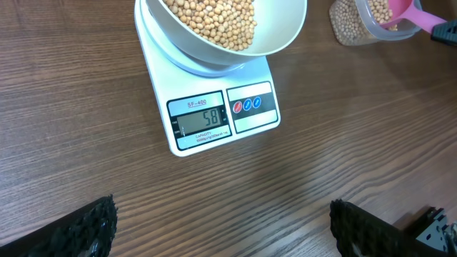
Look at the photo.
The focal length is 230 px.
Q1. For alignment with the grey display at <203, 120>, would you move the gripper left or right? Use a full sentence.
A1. To bring the tool in line with the grey display at <203, 120>, nudge it left.

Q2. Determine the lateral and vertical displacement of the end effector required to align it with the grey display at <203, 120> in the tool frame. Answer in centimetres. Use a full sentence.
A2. The in-plane displacement from the gripper axis to the grey display at <203, 120> amounts to 2.8 cm to the left and 3.4 cm down.

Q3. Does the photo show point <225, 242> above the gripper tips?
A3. No.

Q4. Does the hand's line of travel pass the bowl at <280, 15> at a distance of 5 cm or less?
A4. No.

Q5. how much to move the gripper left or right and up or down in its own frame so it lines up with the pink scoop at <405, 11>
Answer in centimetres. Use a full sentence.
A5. The in-plane displacement from the gripper axis to the pink scoop at <405, 11> amounts to 26.5 cm to the right and 8.0 cm up.

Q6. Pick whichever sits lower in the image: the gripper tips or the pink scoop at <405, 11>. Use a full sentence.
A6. The gripper tips are lower in the image.

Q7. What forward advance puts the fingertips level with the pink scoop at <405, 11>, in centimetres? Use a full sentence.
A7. Projected onto the approach axis, the distance from the fingertips to the pink scoop at <405, 11> comes to 31.9 cm.

